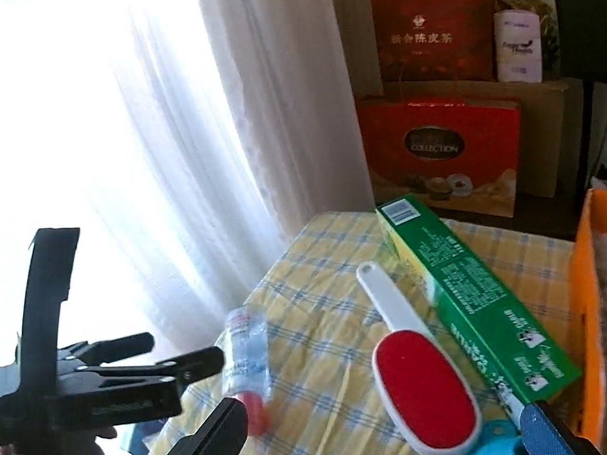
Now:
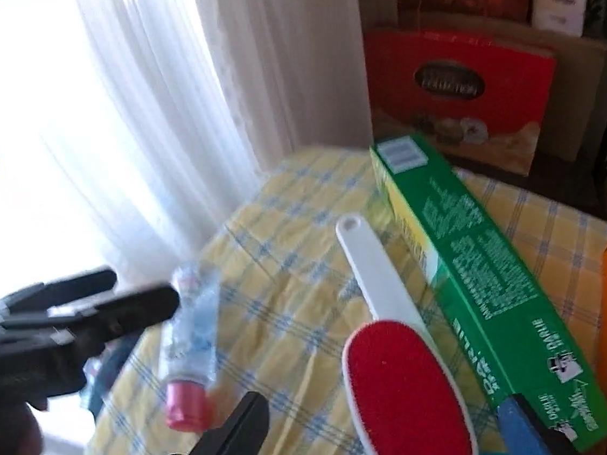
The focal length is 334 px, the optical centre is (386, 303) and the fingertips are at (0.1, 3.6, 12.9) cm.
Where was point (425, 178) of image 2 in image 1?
[419, 227]
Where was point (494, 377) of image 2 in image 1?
[483, 355]
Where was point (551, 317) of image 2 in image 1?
[520, 309]
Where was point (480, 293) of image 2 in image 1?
[465, 298]
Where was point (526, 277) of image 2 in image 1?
[497, 285]
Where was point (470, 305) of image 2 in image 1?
[459, 307]
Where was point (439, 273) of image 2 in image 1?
[436, 293]
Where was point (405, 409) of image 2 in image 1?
[422, 392]
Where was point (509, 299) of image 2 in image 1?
[486, 299]
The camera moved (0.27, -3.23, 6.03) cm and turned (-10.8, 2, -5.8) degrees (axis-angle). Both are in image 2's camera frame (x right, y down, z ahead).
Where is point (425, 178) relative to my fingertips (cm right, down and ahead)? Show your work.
Match in image 1: (419, 227)
Lens distortion: too large to triangulate
Estimated depth ≈ 20.0 cm
Right of the camera ≈ 2.5 cm
Down from the camera ≈ -7.9 cm
From the fingertips = (right, down, depth) − fingertips = (2.5, -7.9, 20.0) − (0.1, 3.6, 12.9) = (2.4, -11.5, 7.1) cm
If I closed now, would that point be between the fingertips? no
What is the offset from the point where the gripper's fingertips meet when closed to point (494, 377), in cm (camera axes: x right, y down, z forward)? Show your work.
Match in image 1: (483, 355)
Lens distortion: small
Without the rotation = (483, 355) rotated by (10.8, -2, 5.8) degrees = (467, 300)
Disparity in y = 300 − 377 = -77 px
Pixels from centre = 300 − 303 = -3 px
Depth = (focal length × move down − pixels from centre × move ahead) ÷ disparity = (334 × (-3.23) − (-3) × 6.03) ÷ (-77) = (-1078.82 − (-18.09)) ÷ (-77) = -1060.73 ÷ (-77) = 13.8 cm
Right of the camera ≈ 4.7 cm
Down from the camera ≈ 3.2 cm
From the fingertips = (right, down, depth) − fingertips = (4.7, 3.2, 13.8) − (0.1, 3.6, 12.9) = (4.6, -0.4, 0.9) cm
If I closed now, would that point be between the fingertips? maybe
